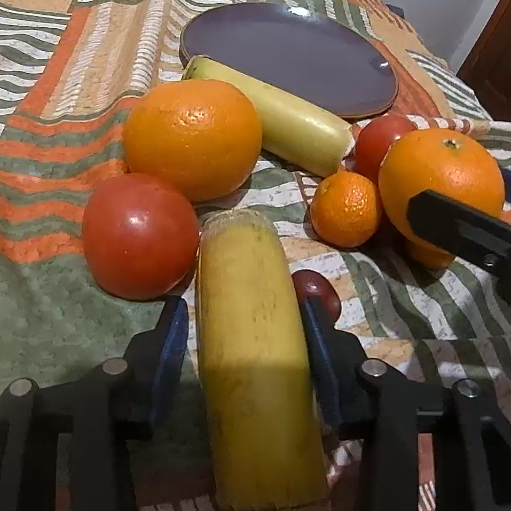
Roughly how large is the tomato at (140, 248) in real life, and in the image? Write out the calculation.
Actual span ≈ 4.8 cm
Endpoints: (140, 173), (140, 299)
Span in pixels = 299 - 173 = 126 px
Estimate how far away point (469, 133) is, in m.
0.241
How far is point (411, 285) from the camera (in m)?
0.152
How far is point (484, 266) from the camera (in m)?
0.084
